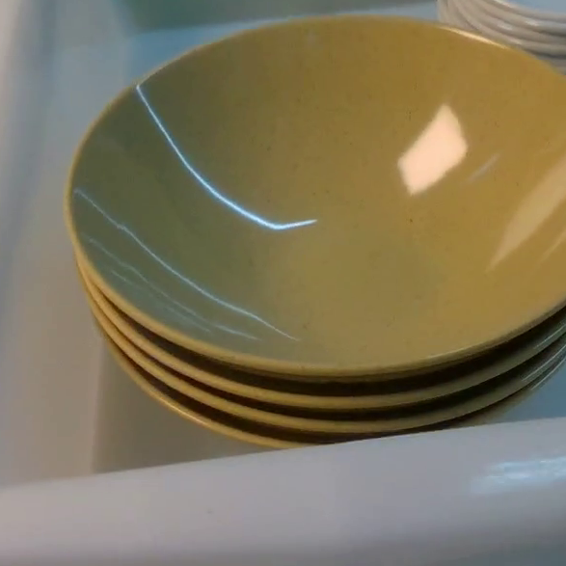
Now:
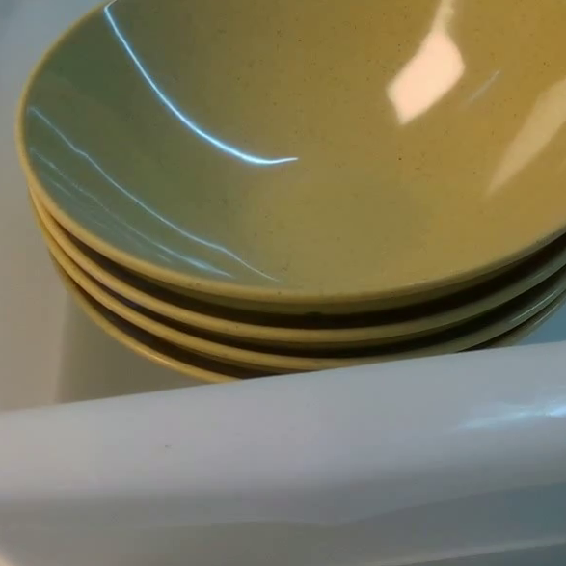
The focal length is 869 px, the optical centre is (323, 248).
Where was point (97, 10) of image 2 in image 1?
[130, 88]
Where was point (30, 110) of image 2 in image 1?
[76, 192]
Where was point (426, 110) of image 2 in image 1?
[435, 178]
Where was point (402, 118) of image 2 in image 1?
[413, 186]
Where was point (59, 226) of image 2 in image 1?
[105, 297]
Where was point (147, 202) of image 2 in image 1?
[179, 264]
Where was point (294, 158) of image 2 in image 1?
[313, 217]
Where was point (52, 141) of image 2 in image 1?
[96, 215]
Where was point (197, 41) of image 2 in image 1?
[224, 112]
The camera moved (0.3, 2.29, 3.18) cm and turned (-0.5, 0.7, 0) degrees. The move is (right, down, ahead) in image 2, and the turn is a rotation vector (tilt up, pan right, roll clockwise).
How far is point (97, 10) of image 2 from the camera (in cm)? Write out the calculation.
Match in image 1: (130, 88)
Lens distortion: small
Corrected for the turn = (130, 88) rotated by (0.5, -0.7, 0) degrees = (119, 80)
Disparity in y = 80 - 10 = 70 px
Pixels from centre = 80 - 248 = -168 px
Depth = (focal length · move down - pixels from centre · move ahead) / disparity = (869 · 2.29 - (-168) · 3.18) / 70 = (1990.01 - (-534.24)) / 70 = 2524.25 / 70 = 36.1 cm
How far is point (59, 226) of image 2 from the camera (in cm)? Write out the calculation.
Match in image 1: (105, 297)
Lens distortion: small
Corrected for the turn = (105, 297) rotated by (0.5, -0.7, 0) degrees = (94, 290)
Disparity in y = 290 - 226 = 64 px
Pixels from centre = 290 - 248 = 42 px
Depth = (focal length · move down - pixels from centre · move ahead) / disparity = (869 · 2.29 - 42 · 3.18) / 64 = (1990.01 - 133.56) / 64 = 1856.45 / 64 = 29.0 cm
